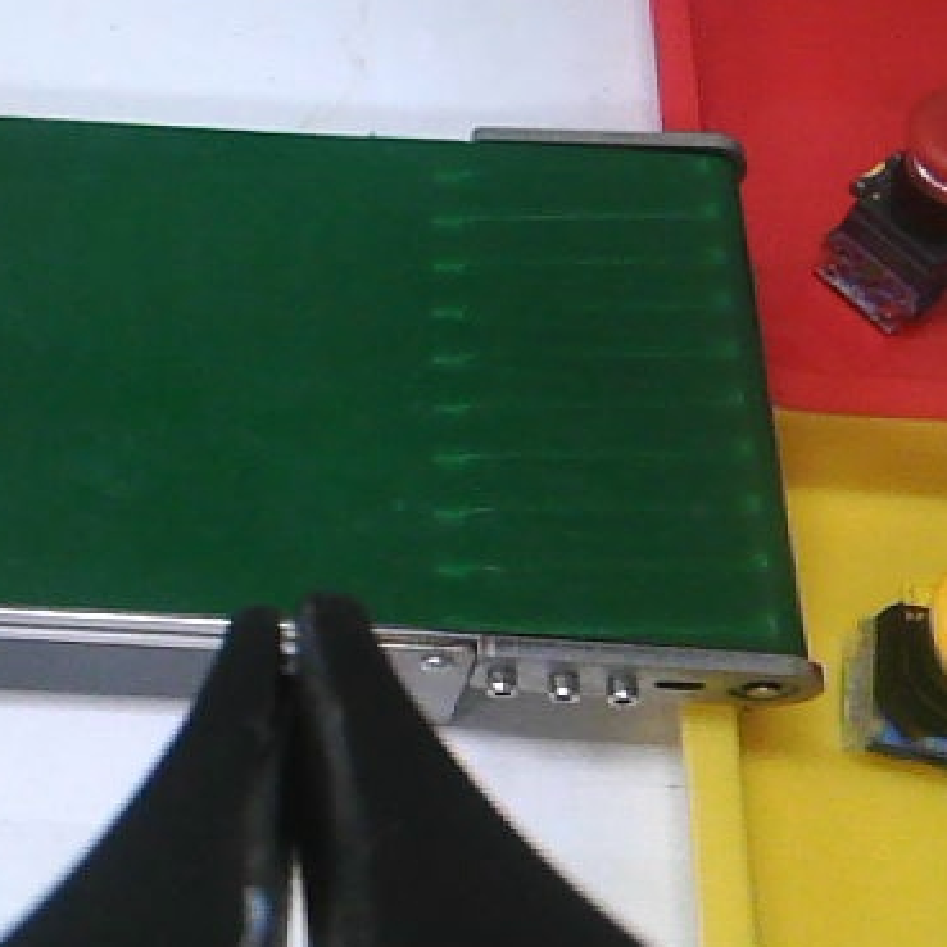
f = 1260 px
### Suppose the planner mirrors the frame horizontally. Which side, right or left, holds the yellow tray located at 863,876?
left

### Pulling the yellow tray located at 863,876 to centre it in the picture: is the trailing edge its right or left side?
right

